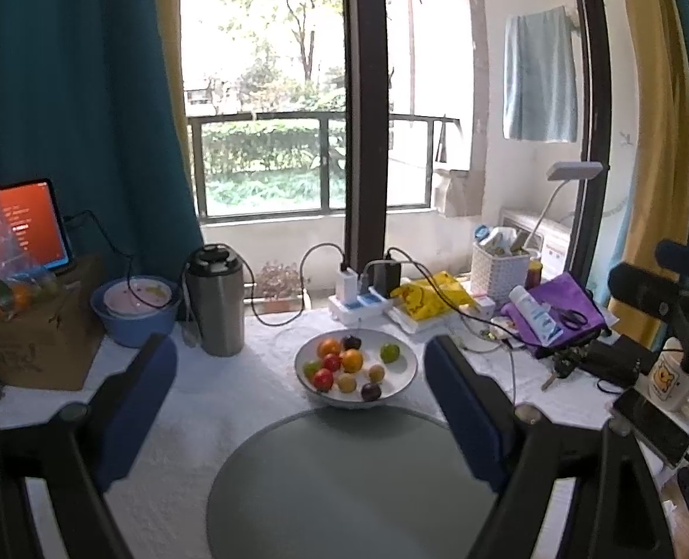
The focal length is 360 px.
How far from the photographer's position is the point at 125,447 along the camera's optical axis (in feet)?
0.236

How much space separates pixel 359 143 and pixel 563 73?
53.88 inches

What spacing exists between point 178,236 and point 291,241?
5.213ft

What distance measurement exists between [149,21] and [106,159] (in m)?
0.264

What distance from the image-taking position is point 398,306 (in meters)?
0.676

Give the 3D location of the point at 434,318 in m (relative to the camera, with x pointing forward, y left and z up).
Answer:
(0.635, -0.164, -0.073)

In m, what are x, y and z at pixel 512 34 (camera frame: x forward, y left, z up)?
(1.376, -0.923, 1.211)

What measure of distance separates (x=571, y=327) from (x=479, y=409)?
0.610 m

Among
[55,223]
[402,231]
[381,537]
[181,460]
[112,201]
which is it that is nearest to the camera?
[381,537]

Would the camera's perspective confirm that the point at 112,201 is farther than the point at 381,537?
Yes

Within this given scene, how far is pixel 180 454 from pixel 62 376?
0.222 m

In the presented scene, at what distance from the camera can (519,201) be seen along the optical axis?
2368mm

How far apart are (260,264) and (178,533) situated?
1.891m

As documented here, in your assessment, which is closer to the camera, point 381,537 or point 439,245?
point 381,537

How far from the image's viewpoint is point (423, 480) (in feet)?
1.156

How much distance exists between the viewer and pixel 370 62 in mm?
594

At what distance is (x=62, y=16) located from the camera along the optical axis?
32.7cm

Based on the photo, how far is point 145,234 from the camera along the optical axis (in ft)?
1.831

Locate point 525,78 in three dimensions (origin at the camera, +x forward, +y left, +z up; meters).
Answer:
(1.480, -0.990, 1.000)

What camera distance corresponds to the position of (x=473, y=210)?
2.345 metres

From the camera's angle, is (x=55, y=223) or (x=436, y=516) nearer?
(x=436, y=516)

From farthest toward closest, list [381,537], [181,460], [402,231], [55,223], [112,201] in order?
[402,231], [112,201], [55,223], [181,460], [381,537]

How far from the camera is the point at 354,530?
29.5 centimetres
